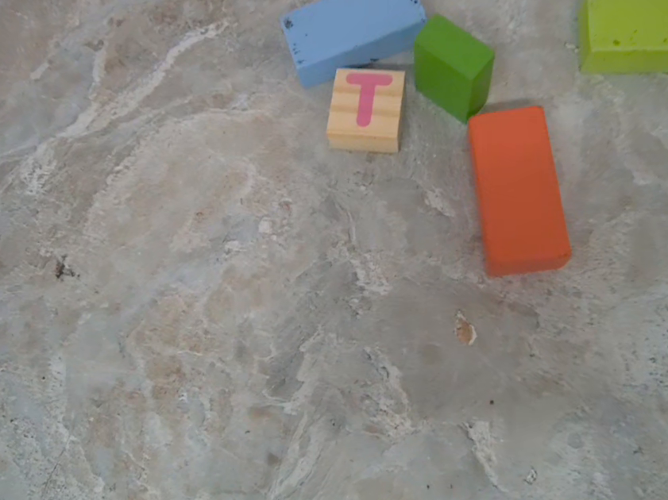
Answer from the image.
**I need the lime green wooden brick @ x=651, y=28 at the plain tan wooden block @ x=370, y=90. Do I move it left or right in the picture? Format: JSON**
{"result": "left"}

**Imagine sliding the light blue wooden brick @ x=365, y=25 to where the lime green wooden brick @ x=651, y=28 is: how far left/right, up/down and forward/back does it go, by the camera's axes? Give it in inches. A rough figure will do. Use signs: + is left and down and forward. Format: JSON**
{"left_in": -5, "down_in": 0, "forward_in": -1}

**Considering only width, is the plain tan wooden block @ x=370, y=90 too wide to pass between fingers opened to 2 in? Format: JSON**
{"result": false}

